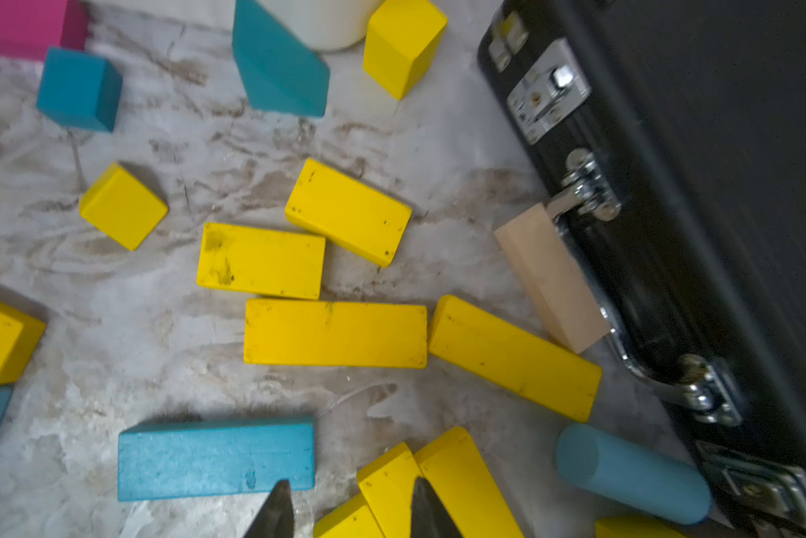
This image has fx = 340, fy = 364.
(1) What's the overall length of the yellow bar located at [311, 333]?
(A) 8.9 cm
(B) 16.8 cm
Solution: A
